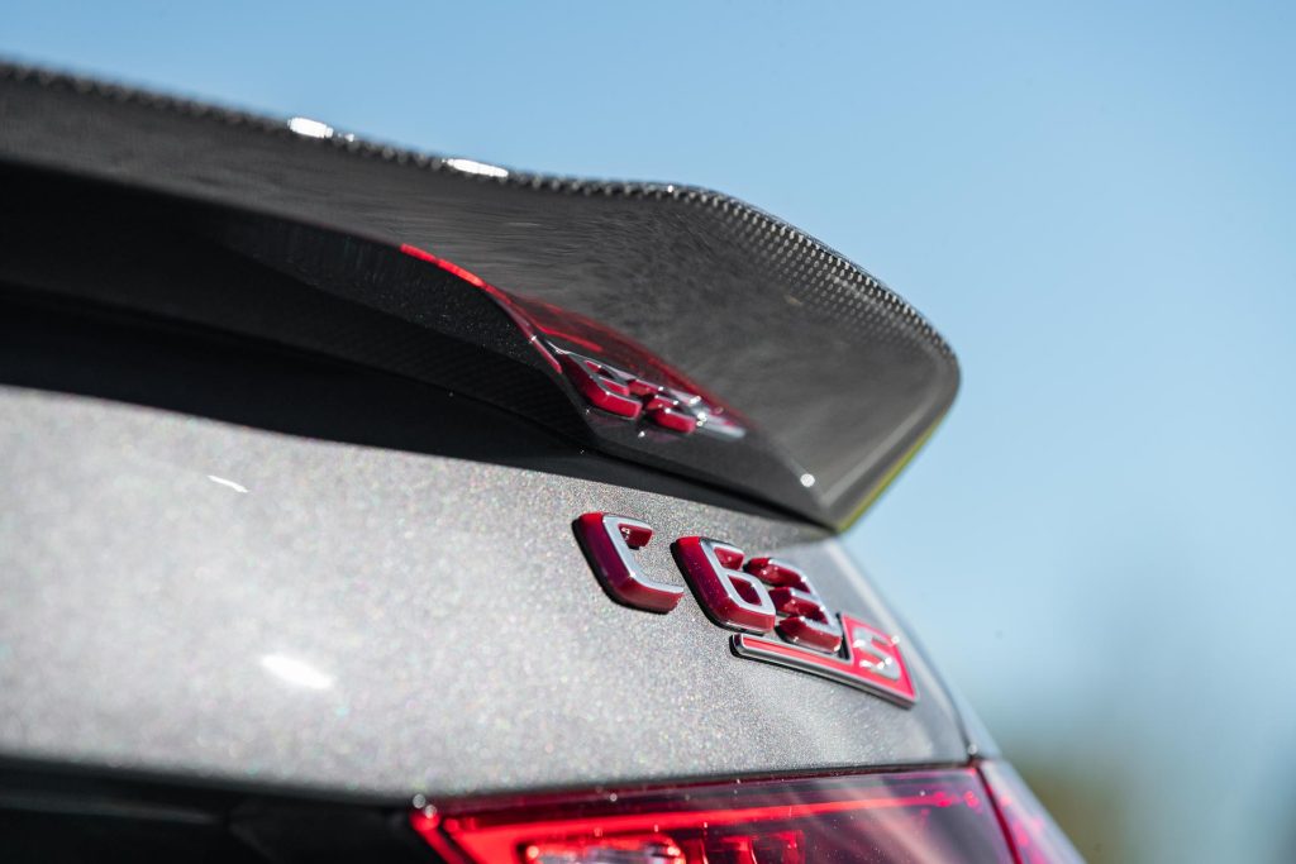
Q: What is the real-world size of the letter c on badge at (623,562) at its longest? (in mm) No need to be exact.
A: approx. 37 mm
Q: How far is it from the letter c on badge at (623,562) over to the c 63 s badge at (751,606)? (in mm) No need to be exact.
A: approx. 57 mm
